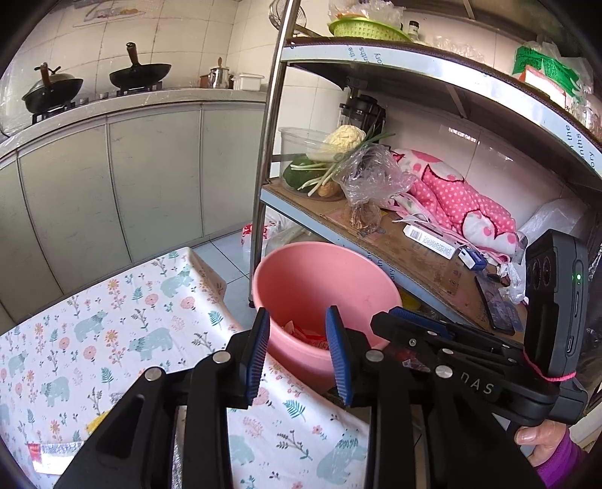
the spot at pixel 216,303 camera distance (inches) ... 12.1
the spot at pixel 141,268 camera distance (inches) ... 12.5
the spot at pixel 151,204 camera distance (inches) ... 31.7
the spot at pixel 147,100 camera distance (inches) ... 21.7
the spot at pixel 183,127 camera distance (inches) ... 28.9
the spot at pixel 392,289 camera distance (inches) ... 13.8
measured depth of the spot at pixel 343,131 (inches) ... 19.7
